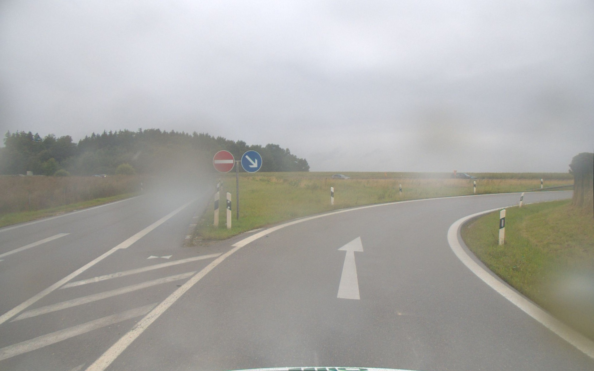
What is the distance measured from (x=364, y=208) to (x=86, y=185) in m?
27.0

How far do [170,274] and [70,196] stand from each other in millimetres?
33107

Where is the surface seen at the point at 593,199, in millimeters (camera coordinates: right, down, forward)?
(9990, 552, 17099)

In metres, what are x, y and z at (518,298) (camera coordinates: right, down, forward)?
(3.00, 1.54, 6.93)

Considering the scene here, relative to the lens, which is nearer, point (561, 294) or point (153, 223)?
point (561, 294)

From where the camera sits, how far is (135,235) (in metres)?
12.9

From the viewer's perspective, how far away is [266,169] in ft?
57.6

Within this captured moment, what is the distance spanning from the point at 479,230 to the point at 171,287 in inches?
466

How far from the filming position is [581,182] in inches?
821

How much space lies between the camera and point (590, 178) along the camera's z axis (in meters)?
18.5

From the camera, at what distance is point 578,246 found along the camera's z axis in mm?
12877

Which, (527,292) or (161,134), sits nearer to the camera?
(527,292)

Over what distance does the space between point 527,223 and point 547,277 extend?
12.7 m

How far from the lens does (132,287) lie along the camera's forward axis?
267 inches

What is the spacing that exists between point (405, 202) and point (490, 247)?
17636 mm

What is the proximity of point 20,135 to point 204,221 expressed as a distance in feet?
22.8

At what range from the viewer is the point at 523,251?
11598 millimetres

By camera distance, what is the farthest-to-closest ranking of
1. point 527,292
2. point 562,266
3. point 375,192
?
point 375,192
point 562,266
point 527,292

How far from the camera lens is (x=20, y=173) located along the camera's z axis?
57.8ft

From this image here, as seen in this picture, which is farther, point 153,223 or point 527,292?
point 153,223

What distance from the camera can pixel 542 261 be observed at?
10181mm

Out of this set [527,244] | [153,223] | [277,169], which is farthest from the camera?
[277,169]

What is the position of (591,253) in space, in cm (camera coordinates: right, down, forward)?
(691, 161, 1194)
